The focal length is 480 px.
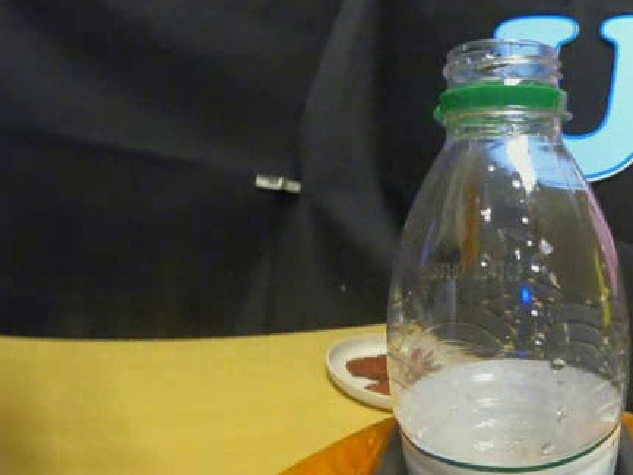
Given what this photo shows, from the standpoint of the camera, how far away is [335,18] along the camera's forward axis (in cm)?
108.3

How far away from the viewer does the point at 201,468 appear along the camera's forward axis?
380 millimetres

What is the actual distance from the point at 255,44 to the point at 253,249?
523 millimetres

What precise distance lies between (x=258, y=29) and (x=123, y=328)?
790 millimetres

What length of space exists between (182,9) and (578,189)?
41.67 inches

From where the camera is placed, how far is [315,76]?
1.093 m

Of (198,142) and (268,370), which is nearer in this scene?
(268,370)

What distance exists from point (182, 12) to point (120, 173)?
0.398 m

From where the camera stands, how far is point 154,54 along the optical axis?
918 millimetres

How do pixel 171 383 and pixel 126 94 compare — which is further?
pixel 126 94

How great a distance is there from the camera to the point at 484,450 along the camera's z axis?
0.300 feet

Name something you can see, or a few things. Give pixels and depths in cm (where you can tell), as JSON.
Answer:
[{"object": "bottle", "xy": [506, 338], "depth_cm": 9.2}, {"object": "small plate", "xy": [360, 367], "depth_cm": 60.2}, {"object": "yellow table", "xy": [124, 424]}]

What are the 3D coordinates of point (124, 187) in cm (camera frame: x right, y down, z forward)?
(-41.4, -10.8, 94.6)

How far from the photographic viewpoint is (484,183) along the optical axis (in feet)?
0.320

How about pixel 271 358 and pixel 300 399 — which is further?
pixel 271 358

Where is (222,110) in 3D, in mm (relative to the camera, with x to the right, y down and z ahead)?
(-224, -305, 1015)

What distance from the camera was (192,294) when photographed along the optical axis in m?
1.052

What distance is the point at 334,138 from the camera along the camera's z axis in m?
1.062
